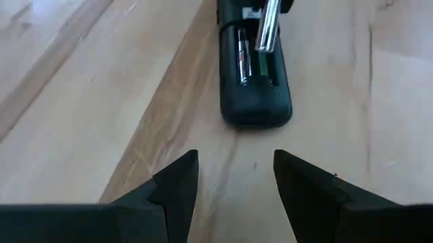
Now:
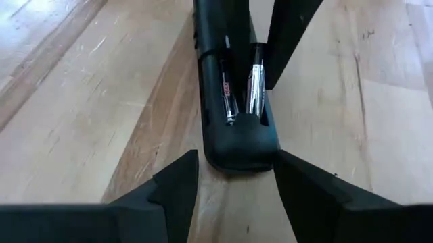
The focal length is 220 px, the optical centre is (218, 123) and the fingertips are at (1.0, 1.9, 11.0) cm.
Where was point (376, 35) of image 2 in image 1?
[394, 6]
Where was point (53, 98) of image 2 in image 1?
[87, 57]
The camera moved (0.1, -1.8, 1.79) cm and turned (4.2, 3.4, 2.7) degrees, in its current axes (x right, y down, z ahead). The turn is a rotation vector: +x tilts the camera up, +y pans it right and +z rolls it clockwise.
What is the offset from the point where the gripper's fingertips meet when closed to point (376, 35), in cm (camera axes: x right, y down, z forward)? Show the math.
In image 1: (394, 6)
Lens distortion: small
Without the rotation = (394, 6) rotated by (-4.2, -3.4, -2.7) degrees = (363, 23)
Shift in x = 363 - 376 = -13 px
Pixels from centre = 363 - 218 = 145 px
Depth = (focal length · move right - pixels from centre · move ahead) / shift = (220 · 0.1 - 145 · 1.79) / (-13) = (22 - 259.55) / (-13) = -237.55 / (-13) = 18.3 cm
Right of the camera ≈ 13.4 cm
Down from the camera ≈ -7.5 cm
Offset = (right, down, depth) - fingertips = (13.4, -7.5, 18.3) - (1.0, 1.9, 11.0) = (12.4, -9.4, 7.3) cm
Between the fingers? no
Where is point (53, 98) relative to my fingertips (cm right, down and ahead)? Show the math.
In image 1: (87, 57)
Lens distortion: small, but the shift is too small to rely on once the turn is undone
Depth by eye ≈ 13.8 cm
Right of the camera ≈ -10.5 cm
Down from the camera ≈ -1.6 cm
Offset = (right, down, depth) - fingertips = (-10.5, -1.6, 13.8) - (1.0, 1.9, 11.0) = (-11.5, -3.5, 2.8) cm
Between the fingers? no
